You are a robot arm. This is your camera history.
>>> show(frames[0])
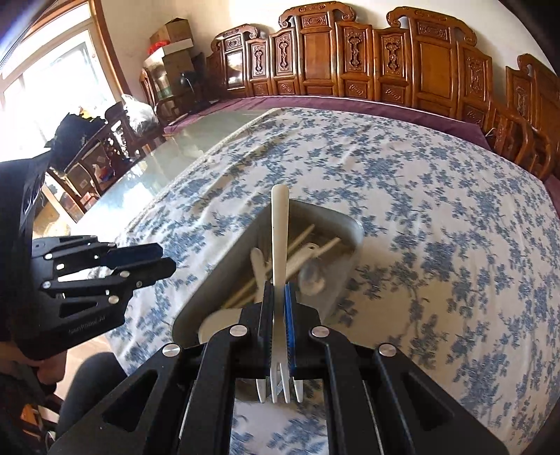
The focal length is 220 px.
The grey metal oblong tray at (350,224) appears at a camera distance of 22.6 centimeters.
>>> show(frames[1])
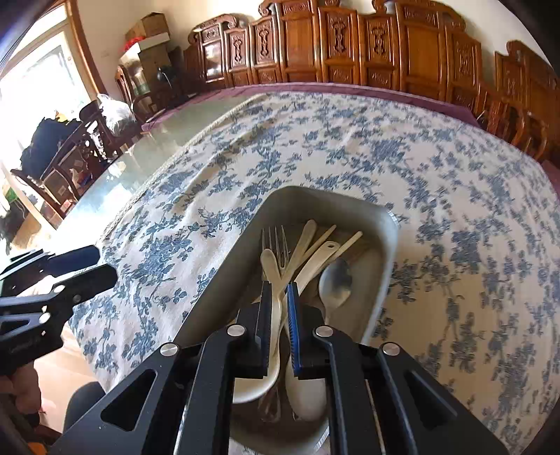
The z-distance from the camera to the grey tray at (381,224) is 17.9 centimeters.
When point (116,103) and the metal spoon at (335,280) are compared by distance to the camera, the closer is the metal spoon at (335,280).
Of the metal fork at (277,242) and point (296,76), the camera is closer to the metal fork at (277,242).
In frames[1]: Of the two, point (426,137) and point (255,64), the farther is point (255,64).
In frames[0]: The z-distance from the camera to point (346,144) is 43.0 centimeters.
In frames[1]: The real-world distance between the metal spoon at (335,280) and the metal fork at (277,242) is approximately 6.5 centimeters.
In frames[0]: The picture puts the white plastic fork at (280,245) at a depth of 12.8 centimeters.
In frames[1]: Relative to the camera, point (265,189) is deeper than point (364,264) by 9.6 centimeters.
